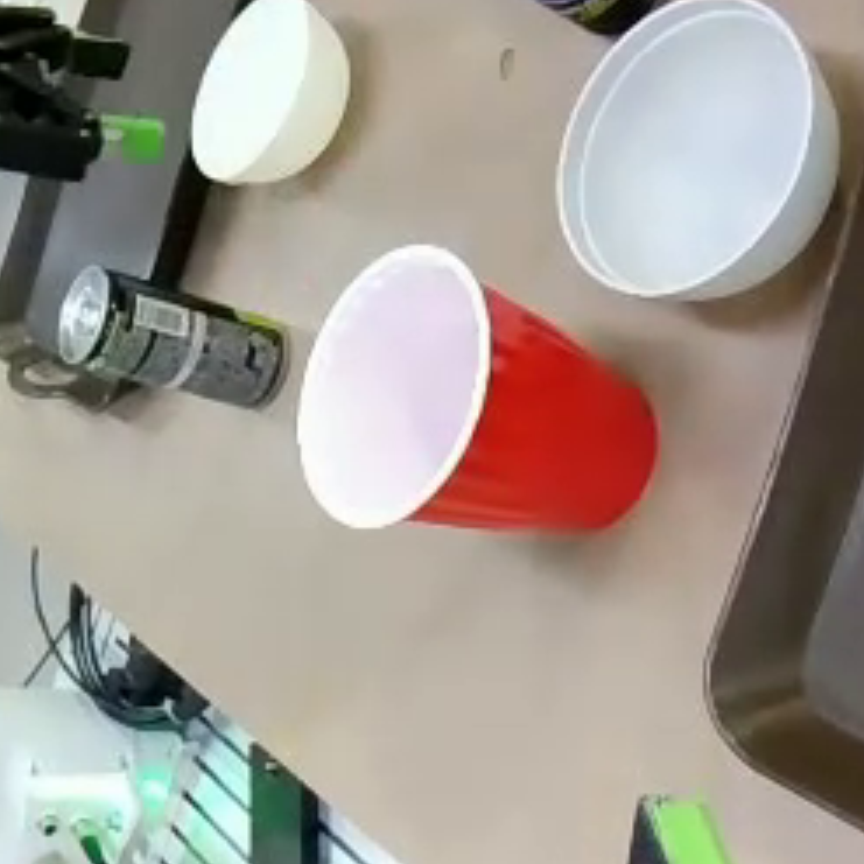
**Consider the white bowl at (704,131). Is the cup to its right or its left in the image?**
Left.

**Starting from the white bowl at (704,131), which way in the image do you go to reach the cup: up or down?**
Down.

